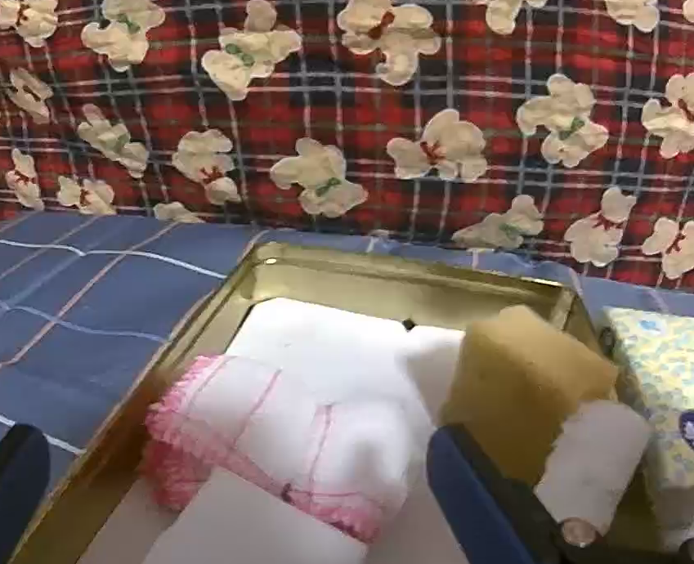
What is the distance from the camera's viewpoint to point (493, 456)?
0.21 meters

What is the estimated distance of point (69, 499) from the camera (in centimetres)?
13.5

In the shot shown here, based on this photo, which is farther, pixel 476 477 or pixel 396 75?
pixel 396 75

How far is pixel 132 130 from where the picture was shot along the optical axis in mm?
395

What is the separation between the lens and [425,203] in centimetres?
39.9

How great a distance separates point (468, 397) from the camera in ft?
0.70

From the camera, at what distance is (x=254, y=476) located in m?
0.16

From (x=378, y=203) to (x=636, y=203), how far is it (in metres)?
0.23

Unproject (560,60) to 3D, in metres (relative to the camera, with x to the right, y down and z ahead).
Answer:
(0.164, -0.158, 0.318)

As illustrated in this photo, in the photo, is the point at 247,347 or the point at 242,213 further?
the point at 242,213

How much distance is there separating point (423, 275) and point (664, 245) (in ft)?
0.88

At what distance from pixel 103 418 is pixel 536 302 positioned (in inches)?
9.79

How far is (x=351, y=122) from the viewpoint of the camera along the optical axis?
0.36 m

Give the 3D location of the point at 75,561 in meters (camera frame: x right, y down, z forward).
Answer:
(-0.092, 0.102, 0.139)

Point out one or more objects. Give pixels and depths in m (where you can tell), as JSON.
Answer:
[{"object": "shallow gold metal tin", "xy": [335, 259], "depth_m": 0.301}, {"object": "white rolled towel", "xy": [598, 457], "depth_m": 0.152}, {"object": "yellow-brown sponge block", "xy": [524, 374], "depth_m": 0.189}, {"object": "pink-edged white folded cloth", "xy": [288, 436], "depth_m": 0.169}, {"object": "pale yellow tissue pack", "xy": [691, 395]}]

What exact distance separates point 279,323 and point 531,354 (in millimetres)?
155

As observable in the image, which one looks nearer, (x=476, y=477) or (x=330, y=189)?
(x=476, y=477)

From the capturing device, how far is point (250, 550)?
0.425ft
